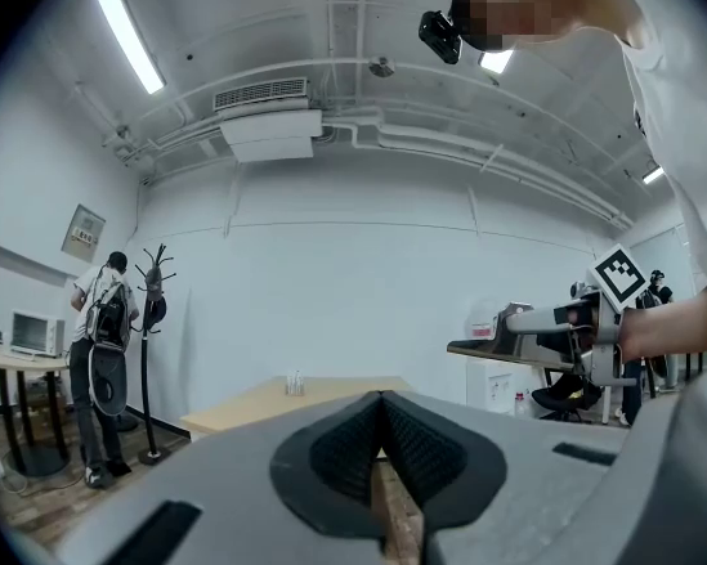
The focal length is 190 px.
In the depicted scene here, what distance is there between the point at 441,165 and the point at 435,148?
59.4cm

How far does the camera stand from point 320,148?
2.211 m

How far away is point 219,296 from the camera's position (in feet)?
5.606

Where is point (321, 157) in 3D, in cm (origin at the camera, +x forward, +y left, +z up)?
(216.2, 41.2, 151.1)

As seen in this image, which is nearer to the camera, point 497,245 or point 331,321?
point 331,321

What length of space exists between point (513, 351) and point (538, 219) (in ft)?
9.864

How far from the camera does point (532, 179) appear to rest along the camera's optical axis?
62.40 inches

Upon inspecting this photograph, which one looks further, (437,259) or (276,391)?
(437,259)

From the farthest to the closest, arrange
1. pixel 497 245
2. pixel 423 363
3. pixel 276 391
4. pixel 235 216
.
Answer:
pixel 235 216, pixel 497 245, pixel 423 363, pixel 276 391

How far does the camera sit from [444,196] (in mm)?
1974

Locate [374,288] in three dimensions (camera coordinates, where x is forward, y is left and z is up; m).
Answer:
(1.688, -0.179, -0.055)

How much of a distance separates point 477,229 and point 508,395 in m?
1.676

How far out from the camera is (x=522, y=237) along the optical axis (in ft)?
5.990

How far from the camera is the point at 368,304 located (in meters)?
1.651

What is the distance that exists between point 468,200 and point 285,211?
204.0 cm

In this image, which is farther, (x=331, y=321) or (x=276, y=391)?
(x=331, y=321)

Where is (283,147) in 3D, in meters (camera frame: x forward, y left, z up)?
(1.779, 0.738, 1.396)

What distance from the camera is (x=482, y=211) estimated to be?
6.292 feet

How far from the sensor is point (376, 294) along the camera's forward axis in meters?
1.675

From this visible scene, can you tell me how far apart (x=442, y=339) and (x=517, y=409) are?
36.78 inches

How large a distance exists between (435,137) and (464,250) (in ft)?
3.728

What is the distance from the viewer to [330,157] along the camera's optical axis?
2.155 m

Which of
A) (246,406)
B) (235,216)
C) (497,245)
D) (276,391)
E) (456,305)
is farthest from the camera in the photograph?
(235,216)
